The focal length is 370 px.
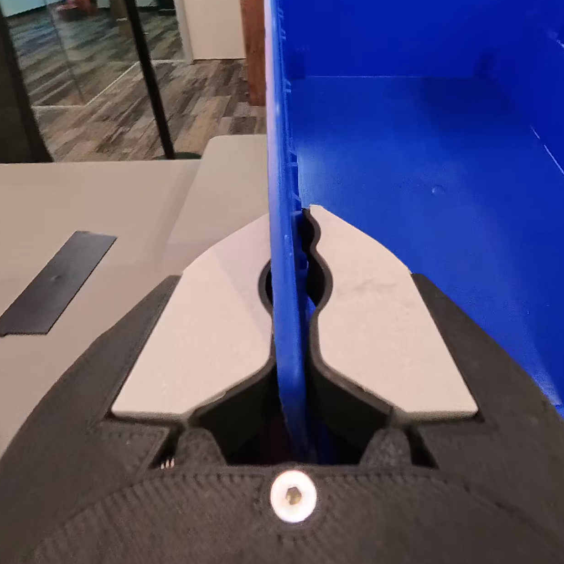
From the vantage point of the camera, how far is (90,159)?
221.3 centimetres

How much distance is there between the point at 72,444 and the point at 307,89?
28.4 cm

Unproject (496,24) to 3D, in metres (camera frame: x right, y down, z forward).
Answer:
(0.164, -0.197, 0.251)

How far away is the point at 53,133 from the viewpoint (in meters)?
2.523

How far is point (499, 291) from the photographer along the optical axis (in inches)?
7.55

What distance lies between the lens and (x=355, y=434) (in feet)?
0.240

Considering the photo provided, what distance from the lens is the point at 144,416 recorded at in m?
0.067

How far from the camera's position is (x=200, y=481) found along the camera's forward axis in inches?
2.14

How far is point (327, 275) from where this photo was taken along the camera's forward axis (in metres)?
0.094

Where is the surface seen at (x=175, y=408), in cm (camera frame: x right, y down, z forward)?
(-1.8, 2.1, 6.7)

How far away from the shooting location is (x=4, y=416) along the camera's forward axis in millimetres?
395

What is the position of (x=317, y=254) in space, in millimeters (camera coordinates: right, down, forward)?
(10, -9, 100)

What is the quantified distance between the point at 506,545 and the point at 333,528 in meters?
0.021

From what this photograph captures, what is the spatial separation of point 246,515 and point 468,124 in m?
0.293

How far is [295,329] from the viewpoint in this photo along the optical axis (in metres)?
0.080

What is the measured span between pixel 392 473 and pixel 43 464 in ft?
0.170
